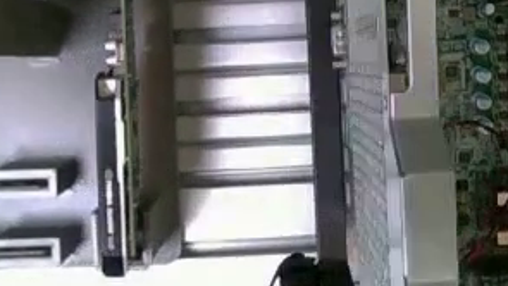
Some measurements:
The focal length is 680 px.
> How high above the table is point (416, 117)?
It's 15.3cm up.
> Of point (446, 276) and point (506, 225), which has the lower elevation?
Point (506, 225) is lower.
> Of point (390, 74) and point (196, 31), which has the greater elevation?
Point (390, 74) is higher.
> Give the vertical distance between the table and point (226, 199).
It's 0.0cm up.
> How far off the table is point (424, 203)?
It's 16.8cm up.
